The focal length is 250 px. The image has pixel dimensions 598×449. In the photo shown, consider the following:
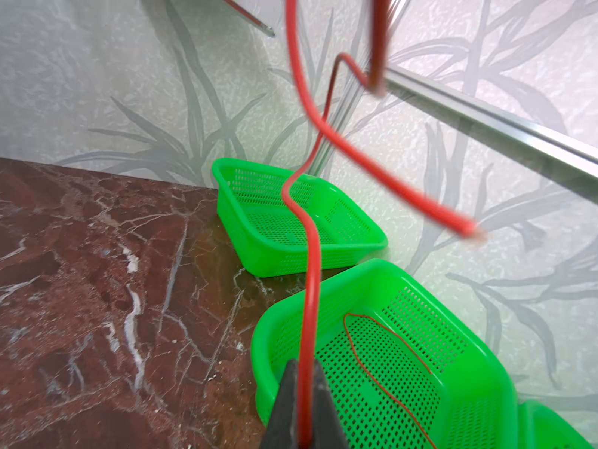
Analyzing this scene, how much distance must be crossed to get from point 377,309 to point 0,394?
1.631 feet

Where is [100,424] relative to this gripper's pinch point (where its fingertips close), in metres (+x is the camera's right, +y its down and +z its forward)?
(-0.172, 0.112, 0.125)

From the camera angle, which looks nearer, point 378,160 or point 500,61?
point 500,61

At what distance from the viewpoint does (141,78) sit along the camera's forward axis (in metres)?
0.47

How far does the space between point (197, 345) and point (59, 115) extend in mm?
458

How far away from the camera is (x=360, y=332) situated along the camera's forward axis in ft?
1.46

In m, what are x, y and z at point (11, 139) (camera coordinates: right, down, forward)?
(-0.492, -0.137, 0.434)

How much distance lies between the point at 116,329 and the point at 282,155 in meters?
0.55

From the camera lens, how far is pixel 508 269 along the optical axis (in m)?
0.44

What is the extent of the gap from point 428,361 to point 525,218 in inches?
11.20

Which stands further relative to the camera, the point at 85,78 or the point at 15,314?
the point at 85,78

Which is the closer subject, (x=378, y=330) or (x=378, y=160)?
(x=378, y=330)

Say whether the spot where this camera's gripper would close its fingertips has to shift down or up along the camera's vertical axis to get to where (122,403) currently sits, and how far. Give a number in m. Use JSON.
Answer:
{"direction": "down", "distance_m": 0.105}

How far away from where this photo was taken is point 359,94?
69.1 cm

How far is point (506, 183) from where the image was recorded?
44.8cm

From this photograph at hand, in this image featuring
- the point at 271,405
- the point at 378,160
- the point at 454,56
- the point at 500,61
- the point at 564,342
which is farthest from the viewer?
the point at 378,160

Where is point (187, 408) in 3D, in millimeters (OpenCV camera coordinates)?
(-113, 174, 255)

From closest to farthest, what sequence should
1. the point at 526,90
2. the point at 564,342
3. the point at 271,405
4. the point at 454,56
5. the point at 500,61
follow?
the point at 271,405 → the point at 564,342 → the point at 526,90 → the point at 500,61 → the point at 454,56

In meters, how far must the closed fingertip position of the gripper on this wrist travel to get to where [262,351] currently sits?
0.15

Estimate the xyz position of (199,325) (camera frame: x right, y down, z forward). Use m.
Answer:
(-0.129, 0.123, 0.328)

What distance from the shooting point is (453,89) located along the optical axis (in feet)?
1.60

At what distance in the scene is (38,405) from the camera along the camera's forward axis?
21.1 centimetres

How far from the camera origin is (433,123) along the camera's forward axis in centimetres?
54.7

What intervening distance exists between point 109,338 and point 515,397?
1.689 feet

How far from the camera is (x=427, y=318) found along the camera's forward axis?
0.46 meters

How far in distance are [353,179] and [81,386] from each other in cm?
64.0

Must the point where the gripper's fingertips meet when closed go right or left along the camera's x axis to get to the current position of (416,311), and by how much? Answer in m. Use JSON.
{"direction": "right", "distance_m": 0.219}
